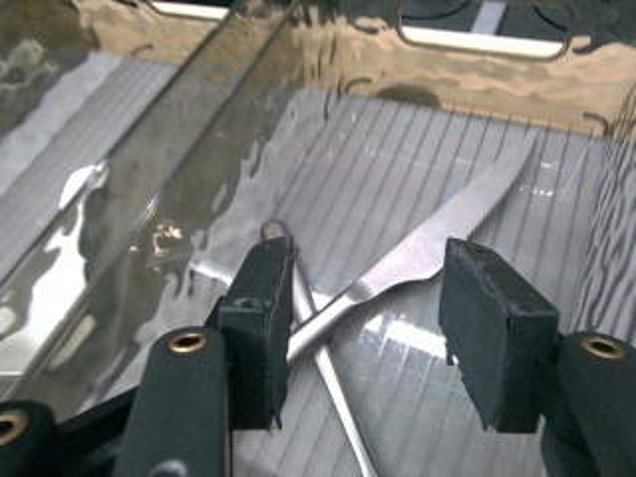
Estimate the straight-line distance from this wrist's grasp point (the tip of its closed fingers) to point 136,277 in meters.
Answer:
0.088

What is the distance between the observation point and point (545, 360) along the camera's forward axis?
0.225 ft

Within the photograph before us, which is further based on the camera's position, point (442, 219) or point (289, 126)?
point (289, 126)

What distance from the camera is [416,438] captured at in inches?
6.50

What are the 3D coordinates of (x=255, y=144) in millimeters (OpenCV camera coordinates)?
(-30, -46, 210)

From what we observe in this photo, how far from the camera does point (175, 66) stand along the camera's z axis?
31.7 centimetres

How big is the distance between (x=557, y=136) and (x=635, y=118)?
0.047m

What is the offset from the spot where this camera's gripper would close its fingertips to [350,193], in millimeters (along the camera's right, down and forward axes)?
(7, -30, 116)

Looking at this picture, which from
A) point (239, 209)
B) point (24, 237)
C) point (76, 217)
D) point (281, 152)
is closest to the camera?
point (76, 217)

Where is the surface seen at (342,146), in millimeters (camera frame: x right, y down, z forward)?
(14, -52, 245)

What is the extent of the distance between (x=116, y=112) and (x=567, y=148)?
282 mm

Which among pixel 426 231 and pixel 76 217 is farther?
pixel 426 231

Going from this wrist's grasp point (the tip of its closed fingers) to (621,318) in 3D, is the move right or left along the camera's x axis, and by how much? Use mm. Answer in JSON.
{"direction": "right", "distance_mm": 75}

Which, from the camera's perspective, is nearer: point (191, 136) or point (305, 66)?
point (191, 136)

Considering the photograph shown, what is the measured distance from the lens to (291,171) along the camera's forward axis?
239 mm

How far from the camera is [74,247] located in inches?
6.42

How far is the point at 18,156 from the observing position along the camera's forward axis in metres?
0.290

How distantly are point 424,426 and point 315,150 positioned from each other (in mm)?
153

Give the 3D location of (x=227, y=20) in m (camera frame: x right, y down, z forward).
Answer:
(-0.041, -0.100, 0.198)

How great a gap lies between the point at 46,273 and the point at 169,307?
0.153ft

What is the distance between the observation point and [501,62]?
22.1 cm

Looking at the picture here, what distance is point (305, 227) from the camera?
0.223 m

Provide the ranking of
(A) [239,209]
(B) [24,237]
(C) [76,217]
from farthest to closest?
1. (B) [24,237]
2. (A) [239,209]
3. (C) [76,217]

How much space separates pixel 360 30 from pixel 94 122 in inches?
7.50

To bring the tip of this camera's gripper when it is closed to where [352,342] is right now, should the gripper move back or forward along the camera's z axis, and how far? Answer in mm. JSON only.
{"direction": "forward", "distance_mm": 76}

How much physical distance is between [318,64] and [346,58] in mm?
18

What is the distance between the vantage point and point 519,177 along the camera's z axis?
214mm
